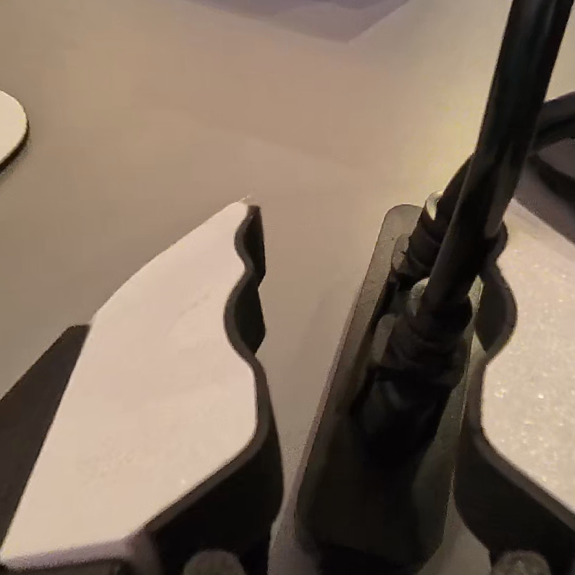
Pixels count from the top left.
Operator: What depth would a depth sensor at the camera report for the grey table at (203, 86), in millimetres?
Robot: roughly 267 millimeters
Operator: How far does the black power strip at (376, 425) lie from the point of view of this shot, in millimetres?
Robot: roughly 147 millimeters
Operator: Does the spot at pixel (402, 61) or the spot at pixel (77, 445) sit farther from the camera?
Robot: the spot at pixel (402, 61)
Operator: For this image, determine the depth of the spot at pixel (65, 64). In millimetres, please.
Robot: roughly 272 millimeters
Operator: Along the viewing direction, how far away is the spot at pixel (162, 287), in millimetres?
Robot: roughly 102 millimeters
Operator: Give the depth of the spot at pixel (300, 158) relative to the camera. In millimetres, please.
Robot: roughly 243 millimeters
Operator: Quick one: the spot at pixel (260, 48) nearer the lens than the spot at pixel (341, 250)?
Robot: no
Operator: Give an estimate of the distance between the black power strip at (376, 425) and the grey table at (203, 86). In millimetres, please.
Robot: roughly 184 millimeters
